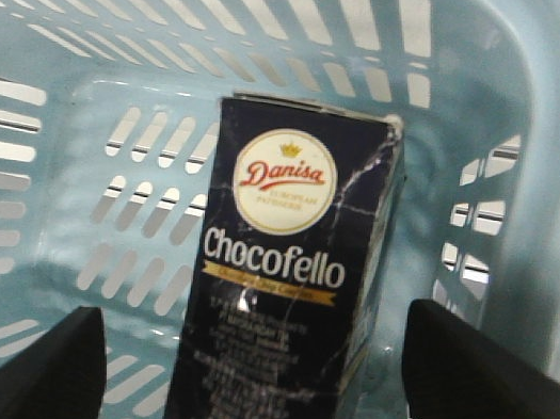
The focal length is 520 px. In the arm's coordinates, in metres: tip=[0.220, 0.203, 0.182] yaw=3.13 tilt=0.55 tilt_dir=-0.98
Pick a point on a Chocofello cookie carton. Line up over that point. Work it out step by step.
Chocofello cookie carton: pixel (285, 291)
Going straight down, the gripper lands at: (252, 343)
Gap right in the picture: about 0.009 m
Gap up in the picture: about 0.013 m
Picture right, in the arm's axes = (cos(yaw), sin(yaw)) = (cos(3.13), sin(3.13)) = (-1.000, 0.012)
Picture up, in the arm's axes = (-sin(yaw), cos(yaw)) = (-0.012, -1.000)
Move = gap right * picture right + gap up * picture up = 0.009 * (-1.000, 0.012) + 0.013 * (-0.012, -1.000) = (-0.009, -0.013) m
Target = tip + move = (0.220, 0.203) + (-0.009, -0.013) = (0.211, 0.190) m
Length of the move = sqrt((-0.009)^2 + (-0.013)^2) = 0.016 m
Already lined up (within 0.02 m)? 0.016 < 0.02, so yes
